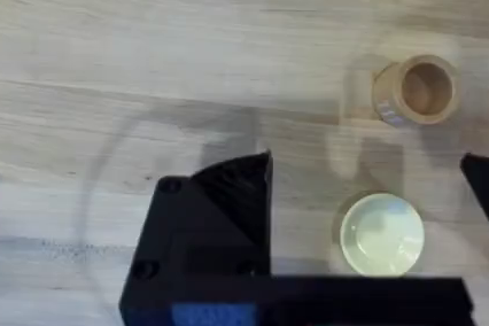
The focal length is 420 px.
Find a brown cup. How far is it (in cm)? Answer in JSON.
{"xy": [413, 88], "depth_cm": 38.8}
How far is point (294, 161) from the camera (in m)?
0.39
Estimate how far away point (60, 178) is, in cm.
37.5
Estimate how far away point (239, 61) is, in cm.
39.0
